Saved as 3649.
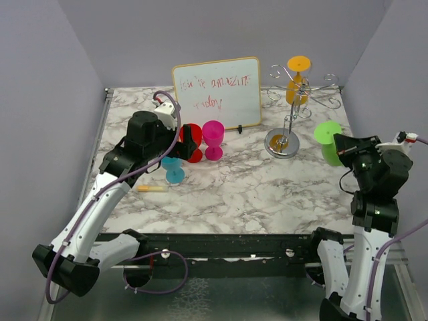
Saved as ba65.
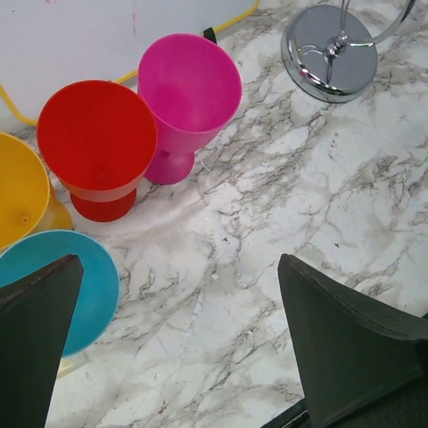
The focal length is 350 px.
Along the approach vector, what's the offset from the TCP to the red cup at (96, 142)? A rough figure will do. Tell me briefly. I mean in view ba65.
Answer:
Roughly 172 mm.
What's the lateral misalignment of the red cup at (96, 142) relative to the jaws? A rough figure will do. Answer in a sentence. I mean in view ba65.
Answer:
My estimate is 82 mm to the left.
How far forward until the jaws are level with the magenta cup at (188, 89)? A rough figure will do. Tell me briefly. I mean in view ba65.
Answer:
Close to 227 mm.
